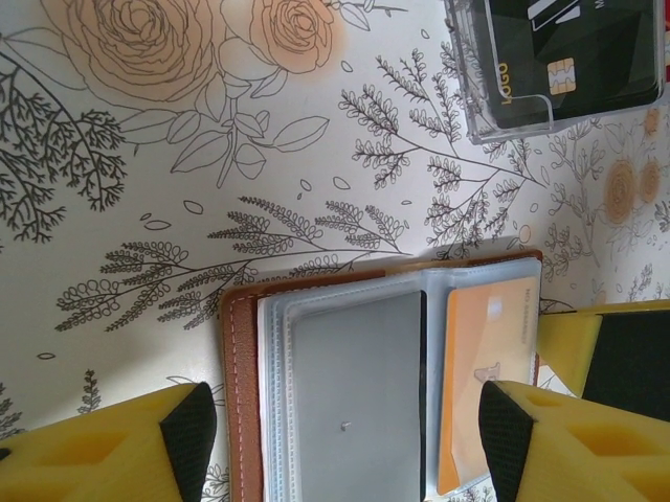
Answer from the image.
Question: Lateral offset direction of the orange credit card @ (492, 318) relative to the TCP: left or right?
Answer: right

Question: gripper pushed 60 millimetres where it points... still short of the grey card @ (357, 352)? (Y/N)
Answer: N

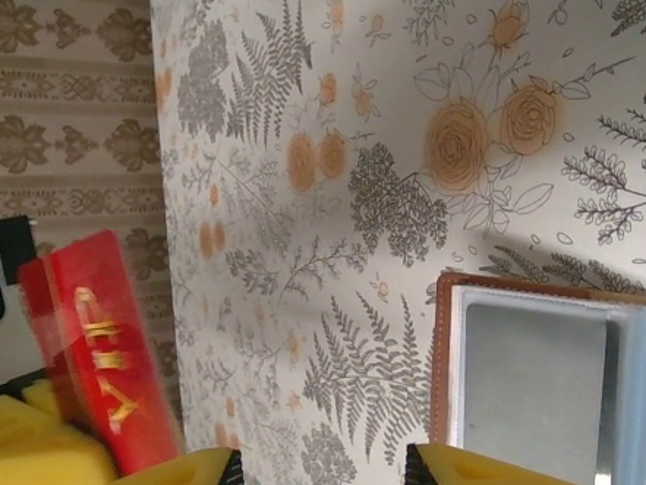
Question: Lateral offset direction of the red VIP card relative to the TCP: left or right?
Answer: left

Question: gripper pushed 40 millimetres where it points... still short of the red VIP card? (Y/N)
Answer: N

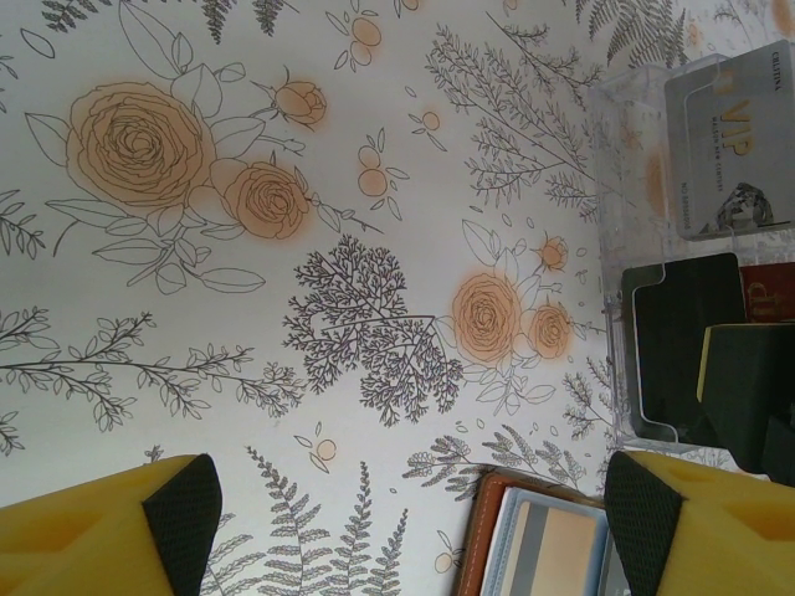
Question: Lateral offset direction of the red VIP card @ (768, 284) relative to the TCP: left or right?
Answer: right

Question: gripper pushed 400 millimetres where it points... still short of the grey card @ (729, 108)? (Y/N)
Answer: N

